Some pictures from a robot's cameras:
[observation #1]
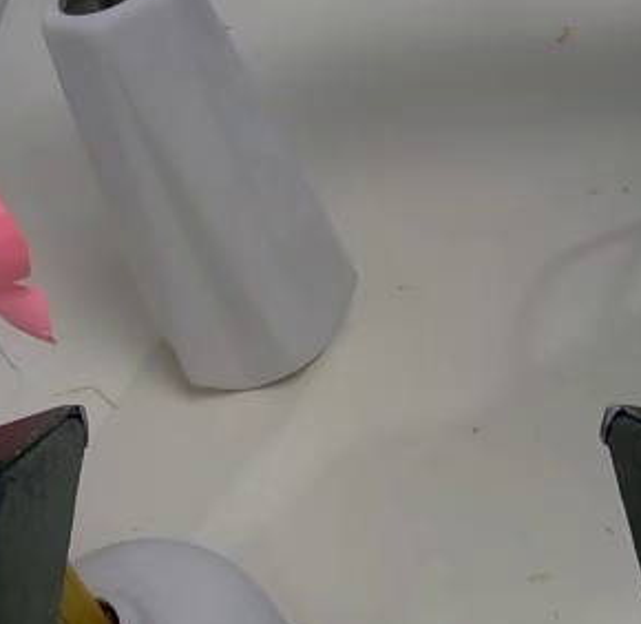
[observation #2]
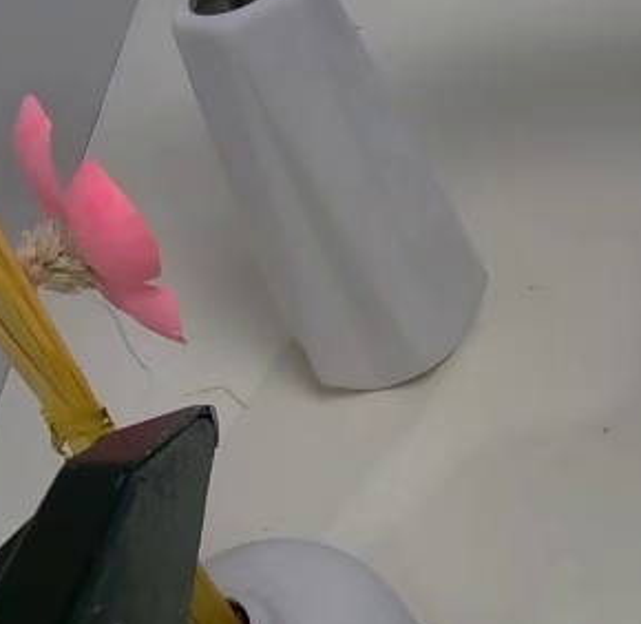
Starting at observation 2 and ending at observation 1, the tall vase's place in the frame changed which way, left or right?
left
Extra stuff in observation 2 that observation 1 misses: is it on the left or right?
left
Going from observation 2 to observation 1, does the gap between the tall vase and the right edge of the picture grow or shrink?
grow
